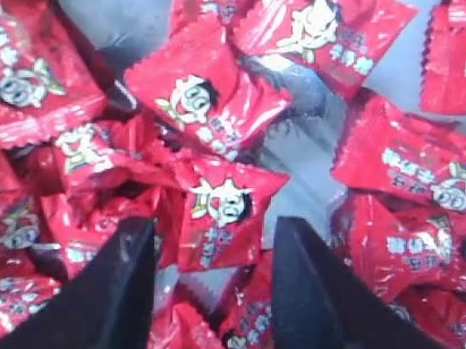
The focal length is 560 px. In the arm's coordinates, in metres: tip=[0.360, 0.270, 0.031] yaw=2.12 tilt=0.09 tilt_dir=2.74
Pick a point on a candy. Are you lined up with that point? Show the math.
Candy: pixel (337, 28)
Spot straight below the gripper: (210, 199)
Gap right in the picture: about 0.031 m
Gap up in the picture: about 0.044 m
Picture right, in the arm's axes = (cos(yaw), sin(yaw)) = (cos(2.12), sin(2.12)) = (-0.522, 0.853)
Picture up, in the arm's axes = (-sin(yaw), cos(yaw)) = (-0.853, -0.522)
Move = gap right * picture right + gap up * picture up = 0.031 * (-0.522, 0.853) + 0.044 * (-0.853, -0.522) = (-0.054, 0.003) m
Target = tip + move = (0.360, 0.270) + (-0.054, 0.003) = (0.306, 0.273) m
Length of the move = sqrt((-0.054)^2 + 0.003^2) = 0.054 m
Lined up (within 0.02 m)? 0.054 >= 0.02, so no
